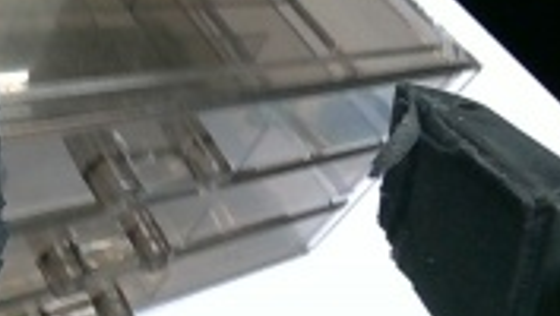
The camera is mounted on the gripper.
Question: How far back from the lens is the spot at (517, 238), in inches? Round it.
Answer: 3in

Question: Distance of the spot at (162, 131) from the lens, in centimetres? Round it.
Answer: 15cm

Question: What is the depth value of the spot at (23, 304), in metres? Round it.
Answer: 0.17m

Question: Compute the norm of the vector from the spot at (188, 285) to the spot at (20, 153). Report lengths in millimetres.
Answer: 121mm

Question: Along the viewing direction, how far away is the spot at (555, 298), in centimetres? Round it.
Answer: 8cm

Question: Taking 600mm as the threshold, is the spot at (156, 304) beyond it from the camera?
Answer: no

